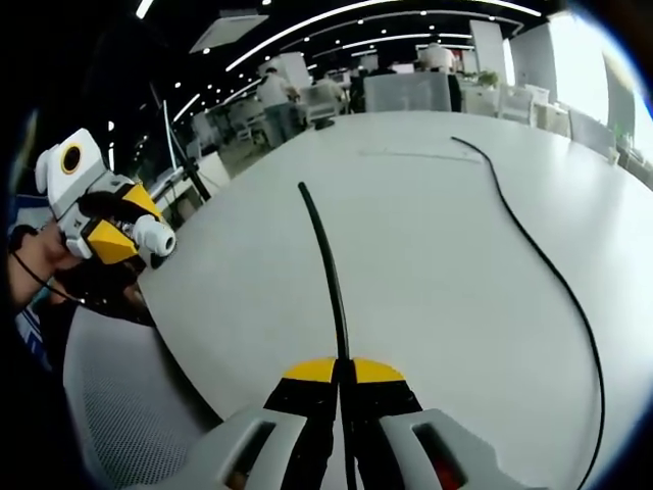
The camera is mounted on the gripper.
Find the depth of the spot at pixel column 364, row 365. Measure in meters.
0.089 meters
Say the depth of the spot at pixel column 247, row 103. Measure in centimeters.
404.6 centimeters
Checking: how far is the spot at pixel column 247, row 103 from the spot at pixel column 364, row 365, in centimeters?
586.9 centimeters
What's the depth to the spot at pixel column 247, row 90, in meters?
4.153 meters
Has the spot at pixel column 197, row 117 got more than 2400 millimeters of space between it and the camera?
Yep
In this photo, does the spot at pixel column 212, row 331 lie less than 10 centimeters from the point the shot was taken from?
Nope
